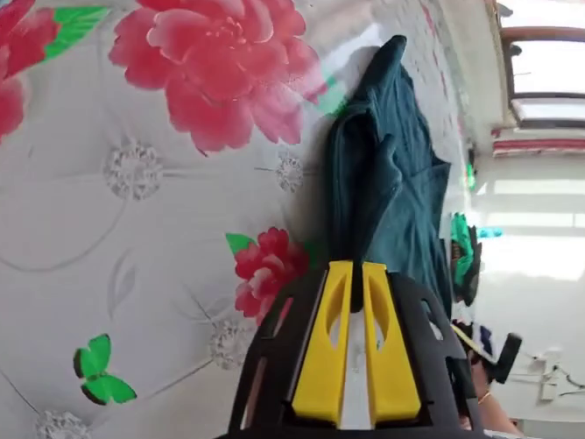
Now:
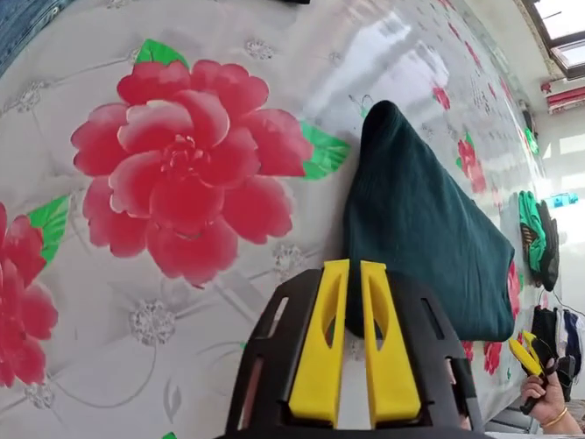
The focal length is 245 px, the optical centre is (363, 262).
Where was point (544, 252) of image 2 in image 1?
[469, 268]
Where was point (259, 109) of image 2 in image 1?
[296, 37]
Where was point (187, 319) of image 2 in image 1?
[177, 181]
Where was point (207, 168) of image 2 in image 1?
[246, 55]
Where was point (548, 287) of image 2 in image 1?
[467, 302]
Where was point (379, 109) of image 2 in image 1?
moved
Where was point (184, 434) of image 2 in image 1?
[122, 340]
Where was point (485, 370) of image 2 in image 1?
hidden
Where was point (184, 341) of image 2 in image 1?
[163, 205]
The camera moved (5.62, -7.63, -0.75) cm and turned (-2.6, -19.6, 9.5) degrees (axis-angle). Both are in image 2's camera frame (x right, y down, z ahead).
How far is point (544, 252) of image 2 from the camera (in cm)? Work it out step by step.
In image 1: (469, 268)
Lens distortion: too large to triangulate
Depth ≈ 71.4 cm
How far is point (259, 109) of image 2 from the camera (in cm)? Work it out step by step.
In image 1: (296, 37)
Lens distortion: too large to triangulate
Depth ≈ 19.0 cm
